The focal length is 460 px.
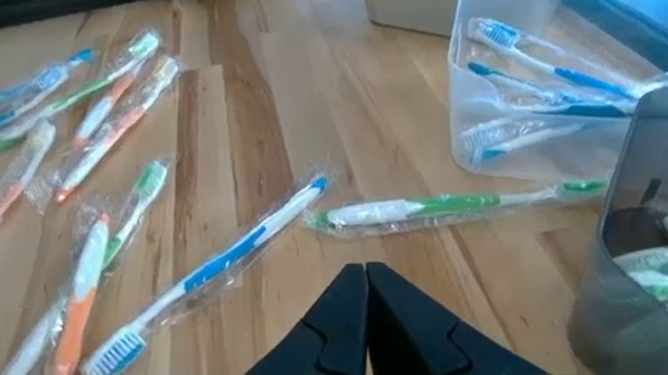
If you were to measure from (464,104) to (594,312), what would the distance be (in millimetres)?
173

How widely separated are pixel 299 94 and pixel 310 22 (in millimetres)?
143

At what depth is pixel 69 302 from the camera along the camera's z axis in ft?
0.869

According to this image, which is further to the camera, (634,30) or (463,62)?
(634,30)

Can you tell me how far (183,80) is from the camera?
1.502ft

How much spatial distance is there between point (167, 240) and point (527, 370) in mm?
284

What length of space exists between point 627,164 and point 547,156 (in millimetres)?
68

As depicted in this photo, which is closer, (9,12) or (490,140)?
(490,140)

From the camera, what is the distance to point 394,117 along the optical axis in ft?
1.245

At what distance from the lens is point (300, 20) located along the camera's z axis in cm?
52.6

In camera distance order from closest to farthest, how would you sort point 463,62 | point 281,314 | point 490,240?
point 281,314 → point 490,240 → point 463,62

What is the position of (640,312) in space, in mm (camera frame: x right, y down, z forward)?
(123, 50, 185)

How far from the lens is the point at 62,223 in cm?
32.9

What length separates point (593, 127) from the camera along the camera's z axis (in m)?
0.317

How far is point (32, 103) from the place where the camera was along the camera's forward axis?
441 millimetres

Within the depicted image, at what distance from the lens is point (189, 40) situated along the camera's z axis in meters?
0.519

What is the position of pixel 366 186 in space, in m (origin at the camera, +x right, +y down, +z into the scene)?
(0.022, -0.001, 0.327)

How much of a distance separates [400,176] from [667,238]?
0.532 ft

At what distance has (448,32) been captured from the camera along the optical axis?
1.503 feet

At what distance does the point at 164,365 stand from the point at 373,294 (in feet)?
0.656

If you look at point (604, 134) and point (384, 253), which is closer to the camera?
point (384, 253)

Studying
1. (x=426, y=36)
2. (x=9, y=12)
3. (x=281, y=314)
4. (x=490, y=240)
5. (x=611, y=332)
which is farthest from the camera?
(x=9, y=12)

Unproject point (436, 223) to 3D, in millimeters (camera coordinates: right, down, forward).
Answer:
(65, 23, 295)
